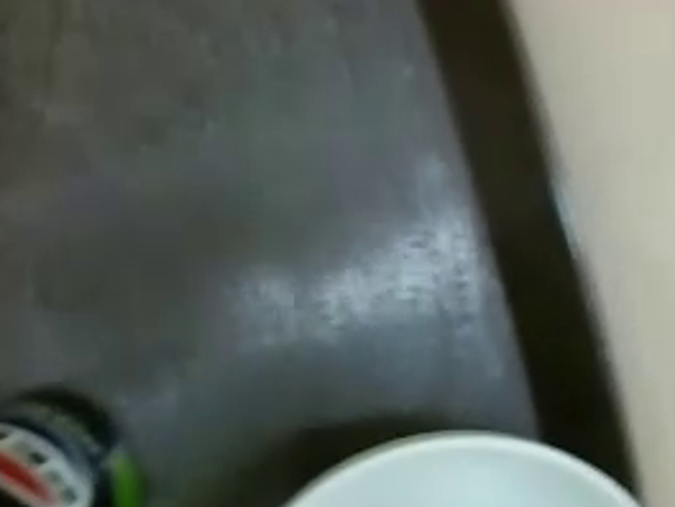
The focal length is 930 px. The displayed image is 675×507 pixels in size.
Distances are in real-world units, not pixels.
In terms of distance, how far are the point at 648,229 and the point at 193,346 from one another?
13.0 cm

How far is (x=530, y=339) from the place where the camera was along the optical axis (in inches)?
9.71

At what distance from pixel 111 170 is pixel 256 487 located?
9.5 centimetres

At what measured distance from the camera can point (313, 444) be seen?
0.811ft

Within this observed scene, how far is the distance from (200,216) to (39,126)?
0.051m

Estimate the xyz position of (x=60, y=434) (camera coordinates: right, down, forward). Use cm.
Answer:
(-6.5, 4.2, 20.8)

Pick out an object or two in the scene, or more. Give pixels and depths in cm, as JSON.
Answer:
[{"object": "tray", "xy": [231, 188], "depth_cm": 24.6}]

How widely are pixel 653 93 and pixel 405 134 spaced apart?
7.3cm

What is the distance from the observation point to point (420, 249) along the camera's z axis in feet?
0.814

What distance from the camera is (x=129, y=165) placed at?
0.803 ft

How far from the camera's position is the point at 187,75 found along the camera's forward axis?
24.5 centimetres

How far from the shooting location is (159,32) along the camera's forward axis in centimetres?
24.5

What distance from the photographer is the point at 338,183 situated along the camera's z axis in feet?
0.811

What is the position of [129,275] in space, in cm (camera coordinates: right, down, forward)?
(-5.6, 0.5, 24.5)

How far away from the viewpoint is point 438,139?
248 mm
